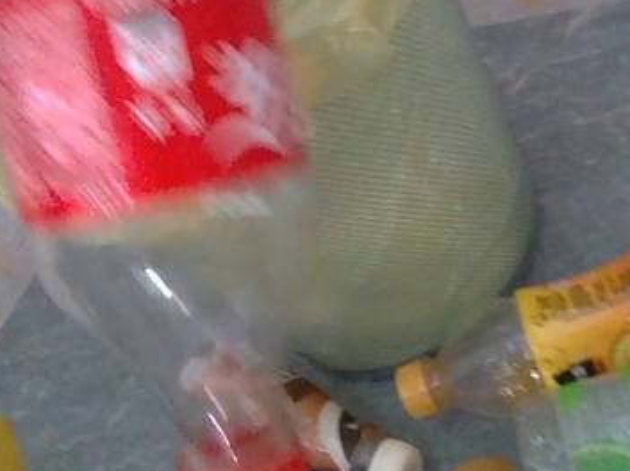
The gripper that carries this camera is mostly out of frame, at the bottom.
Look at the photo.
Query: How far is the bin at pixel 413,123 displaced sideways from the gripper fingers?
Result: right: 2.1 cm
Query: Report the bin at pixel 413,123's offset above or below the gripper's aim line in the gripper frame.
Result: down: 4.1 cm
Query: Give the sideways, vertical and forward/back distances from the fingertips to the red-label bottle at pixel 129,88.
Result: left: 4.5 cm, up: 3.2 cm, forward: 5.6 cm
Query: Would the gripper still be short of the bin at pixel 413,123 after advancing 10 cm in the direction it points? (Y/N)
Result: Y
